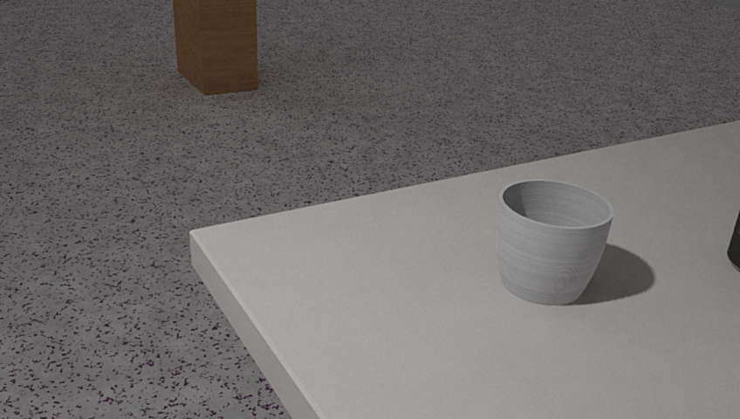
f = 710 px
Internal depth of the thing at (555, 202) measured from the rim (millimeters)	54 mm
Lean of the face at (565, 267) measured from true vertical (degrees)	7 degrees
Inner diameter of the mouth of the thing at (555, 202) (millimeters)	62 mm
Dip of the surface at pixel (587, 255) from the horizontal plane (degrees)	85 degrees
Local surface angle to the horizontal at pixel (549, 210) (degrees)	86 degrees
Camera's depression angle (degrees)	26 degrees
